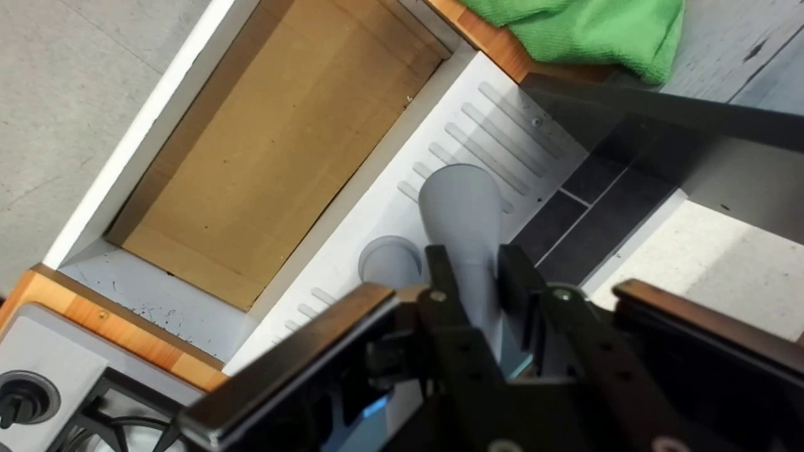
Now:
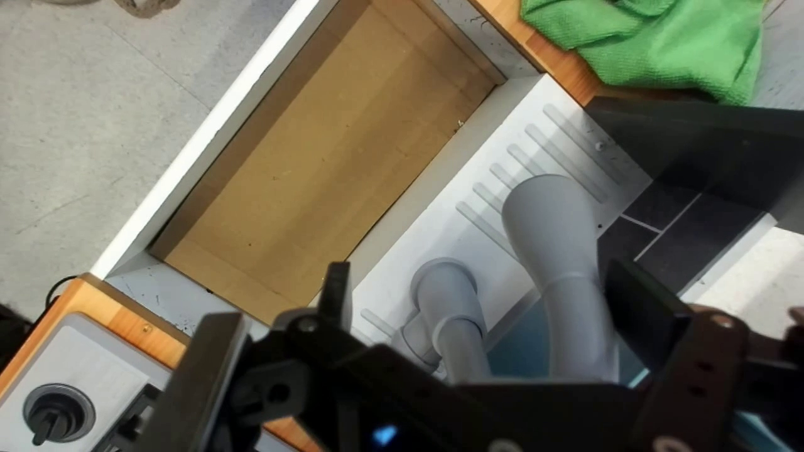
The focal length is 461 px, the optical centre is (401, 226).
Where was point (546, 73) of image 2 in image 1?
[480, 50]
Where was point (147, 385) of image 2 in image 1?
[107, 368]
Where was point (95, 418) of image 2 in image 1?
[60, 401]
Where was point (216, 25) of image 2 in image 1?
out of view
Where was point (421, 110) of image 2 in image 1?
[368, 87]
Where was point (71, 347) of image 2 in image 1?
[30, 336]
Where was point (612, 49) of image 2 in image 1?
[541, 26]
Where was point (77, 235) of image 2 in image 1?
[52, 217]
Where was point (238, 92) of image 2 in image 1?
[172, 80]
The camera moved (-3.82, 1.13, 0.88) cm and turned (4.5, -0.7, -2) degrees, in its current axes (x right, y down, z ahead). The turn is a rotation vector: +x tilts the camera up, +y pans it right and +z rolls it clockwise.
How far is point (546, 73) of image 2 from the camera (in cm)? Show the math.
Same point in image 1: (480, 50)
Lens distortion: small
Without the rotation = (480, 50) rotated by (-4.5, 0.7, 2) degrees = (489, 93)
Disparity in x = 489 - 546 = -57 px
Pixels from centre = 489 - 401 = 88 px
Depth = (focal length * move right - pixels from centre * move ahead) / disparity = (461 * (-3.82) - 88 * 0.88) / (-57) = (-1761.02 - 77.44) / (-57) = -1838.46 / (-57) = 32.3 cm
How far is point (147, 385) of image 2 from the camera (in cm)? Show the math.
Same point in image 1: (107, 368)
Lens distortion: small
Without the rotation = (107, 368) rotated by (-4.5, 0.7, 2) degrees = (102, 397)
Disparity in x = 102 - 147 = -45 px
Pixels from centre = 102 - 401 = -299 px
Depth = (focal length * move right - pixels from centre * move ahead) / disparity = (461 * (-3.82) - (-299) * 0.88) / (-45) = (-1761.02 - (-263.12)) / (-45) = -1497.9 / (-45) = 33.3 cm
